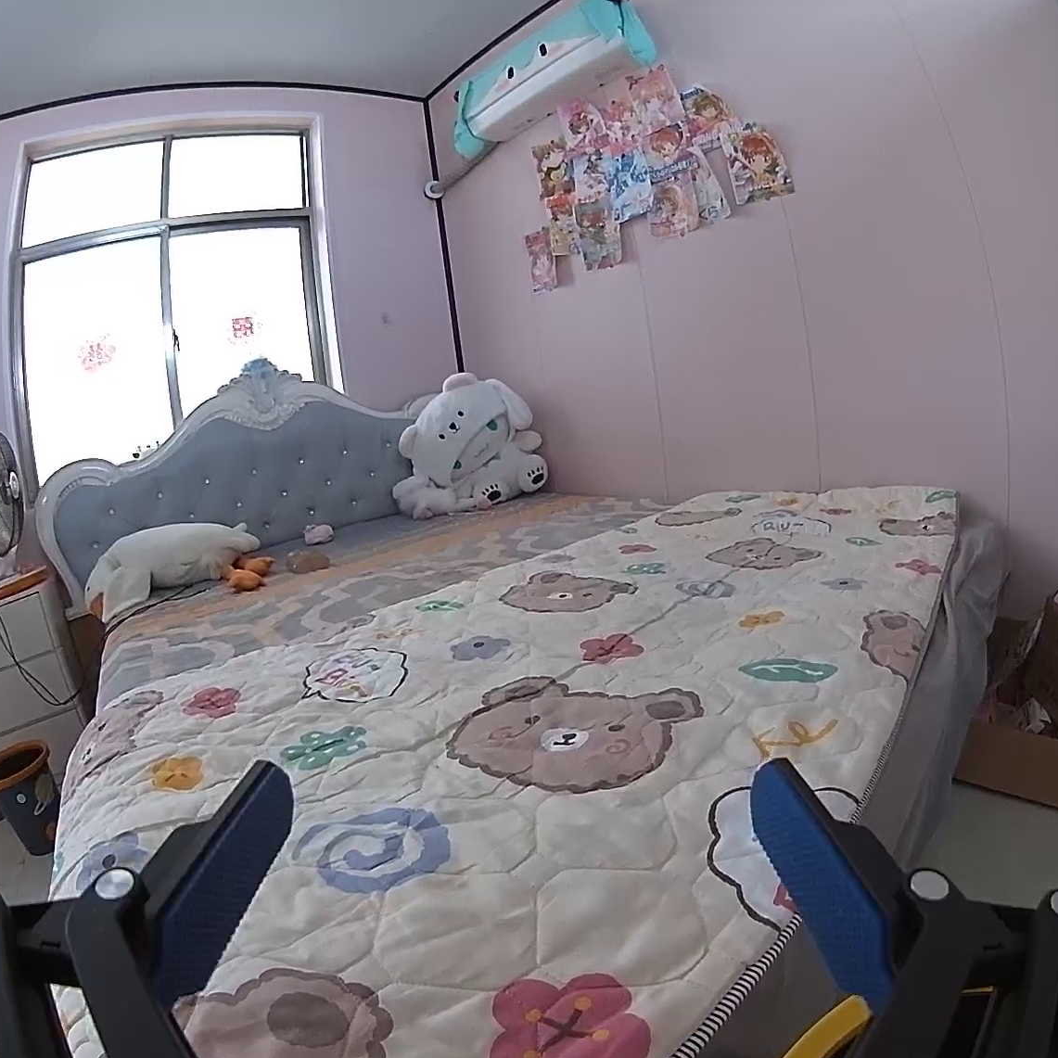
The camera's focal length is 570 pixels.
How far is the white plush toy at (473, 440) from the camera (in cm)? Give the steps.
Real size ≈ 54.9 cm
Edges: (405, 455), (529, 428)
Size in pixels = √((529 − 405)² + (455 − 428)²) = 127 px
Depth = focal length × real size / size in pixels = 570 × 54.9 / 127 = 246.4 cm
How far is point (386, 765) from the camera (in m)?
0.509
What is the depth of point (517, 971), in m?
0.272
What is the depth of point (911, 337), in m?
1.163
